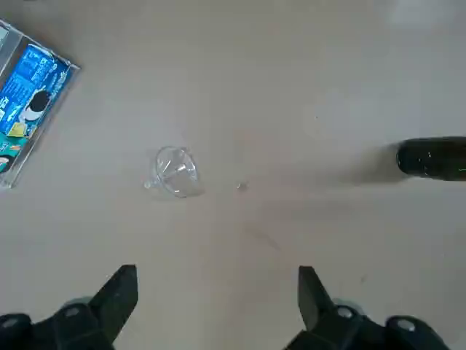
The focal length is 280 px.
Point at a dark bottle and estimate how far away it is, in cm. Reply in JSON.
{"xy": [435, 157], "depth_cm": 52.8}
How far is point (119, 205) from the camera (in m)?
0.63
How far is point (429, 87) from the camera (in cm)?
63.0
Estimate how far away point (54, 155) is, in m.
0.62
